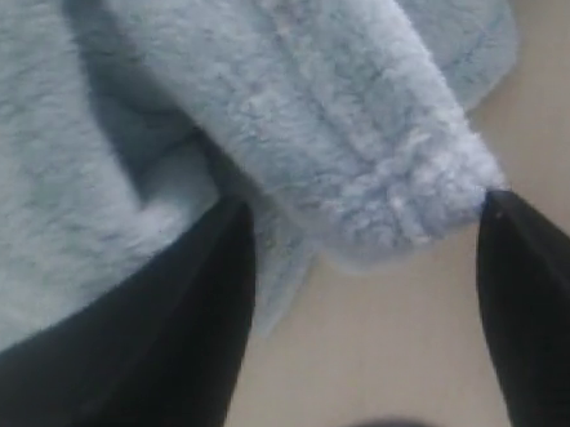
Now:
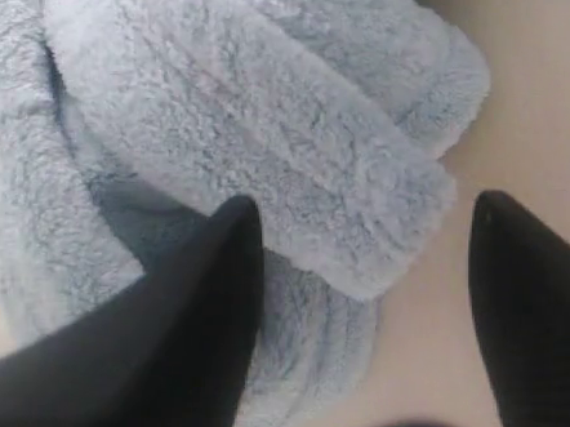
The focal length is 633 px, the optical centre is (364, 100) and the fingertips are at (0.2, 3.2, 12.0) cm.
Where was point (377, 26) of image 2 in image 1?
out of view
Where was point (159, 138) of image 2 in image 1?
[186, 37]
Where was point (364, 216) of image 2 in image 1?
[392, 191]
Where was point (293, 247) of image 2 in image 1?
[291, 202]
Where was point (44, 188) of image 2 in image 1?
[38, 43]
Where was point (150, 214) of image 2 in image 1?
[131, 109]
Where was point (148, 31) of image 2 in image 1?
out of view
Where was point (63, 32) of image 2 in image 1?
out of view
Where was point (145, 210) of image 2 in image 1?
[128, 103]
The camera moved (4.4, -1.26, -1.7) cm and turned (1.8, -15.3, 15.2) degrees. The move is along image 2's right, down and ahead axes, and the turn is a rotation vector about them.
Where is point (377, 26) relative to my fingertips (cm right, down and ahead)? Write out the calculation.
Same point in image 1: out of view, so can't triangulate
Depth ~ 15.5 cm
Right of the camera = (x - centre x) * depth / focal length = (377 - 364) * 15.5 / 633 = 0.3 cm
Down from the camera = (y - centre y) * depth / focal length = (26 - 100) * 15.5 / 633 = -1.8 cm
From the fingertips = (right, down, depth) - fingertips = (0.3, -1.8, 15.5) - (0.2, 3.2, 12.0) = (0.1, -5.0, 3.5) cm
Between the fingers? no
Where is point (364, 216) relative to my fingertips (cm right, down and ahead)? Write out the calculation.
Same point in image 1: (392, 191)
Lens distortion: small
Without the rotation = (392, 191) rotated by (-1.8, 15.3, -15.2) degrees = (594, 182)
Shift in x = 594 - 364 = 230 px
Pixels from centre = 594 - 364 = 230 px
Depth = (focal length * move right - pixels from centre * move ahead) / shift = (633 * 4.4 - 230 * (-1.7)) / 230 = (2785.2 - (-391)) / 230 = 3176.2 / 230 = 13.8 cm
Right of the camera = (x - centre x) * depth / focal length = (364 - 364) * 13.8 / 633 = 0.0 cm
Down from the camera = (y - centre y) * depth / focal length = (216 - 100) * 13.8 / 633 = 2.5 cm
From the fingertips = (right, down, depth) - fingertips = (0.0, 2.5, 13.8) - (0.2, 3.2, 12.0) = (-0.2, -0.7, 1.8) cm
Between the fingers? no
